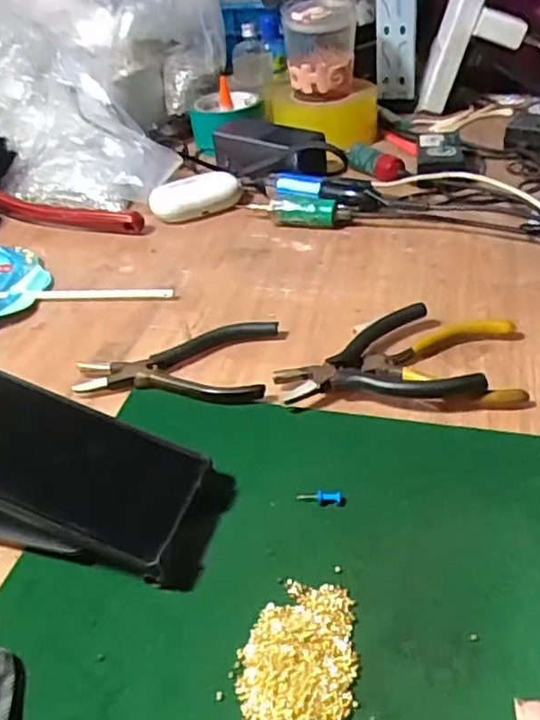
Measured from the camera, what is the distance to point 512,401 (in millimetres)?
401

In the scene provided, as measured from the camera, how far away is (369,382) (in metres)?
0.408

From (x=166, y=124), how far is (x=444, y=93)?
353 millimetres

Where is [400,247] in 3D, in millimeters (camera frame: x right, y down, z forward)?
(114, -98, 558)

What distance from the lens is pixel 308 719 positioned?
0.885 ft

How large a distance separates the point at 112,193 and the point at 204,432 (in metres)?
0.361

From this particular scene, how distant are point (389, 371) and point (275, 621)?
18.8cm

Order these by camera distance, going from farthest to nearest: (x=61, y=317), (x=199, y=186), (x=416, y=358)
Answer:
(x=199, y=186)
(x=61, y=317)
(x=416, y=358)

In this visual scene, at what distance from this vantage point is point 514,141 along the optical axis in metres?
0.700

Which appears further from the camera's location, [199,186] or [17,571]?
[199,186]

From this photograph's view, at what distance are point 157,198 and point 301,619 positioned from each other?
46.9 centimetres

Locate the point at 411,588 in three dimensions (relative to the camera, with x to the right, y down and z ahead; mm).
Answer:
(70, 113, 314)

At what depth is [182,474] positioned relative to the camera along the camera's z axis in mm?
355

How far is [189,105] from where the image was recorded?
838 millimetres

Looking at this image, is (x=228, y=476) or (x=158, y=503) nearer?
(x=158, y=503)

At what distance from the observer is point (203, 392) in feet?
1.416

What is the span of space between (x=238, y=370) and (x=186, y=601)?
17.8 centimetres

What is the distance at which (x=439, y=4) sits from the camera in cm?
84.1

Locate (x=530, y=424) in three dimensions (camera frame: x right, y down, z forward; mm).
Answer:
(161, 40, 392)

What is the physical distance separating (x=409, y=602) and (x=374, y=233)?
0.369 metres

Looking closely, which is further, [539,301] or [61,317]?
[61,317]

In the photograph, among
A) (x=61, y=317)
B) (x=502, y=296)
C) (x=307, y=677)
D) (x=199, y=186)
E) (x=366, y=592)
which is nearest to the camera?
(x=307, y=677)

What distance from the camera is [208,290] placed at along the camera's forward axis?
21.22 inches
